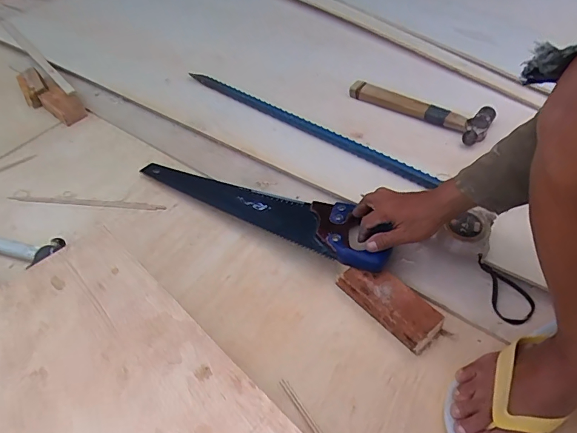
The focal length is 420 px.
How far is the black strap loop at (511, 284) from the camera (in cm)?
61.5
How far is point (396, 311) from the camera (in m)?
0.59
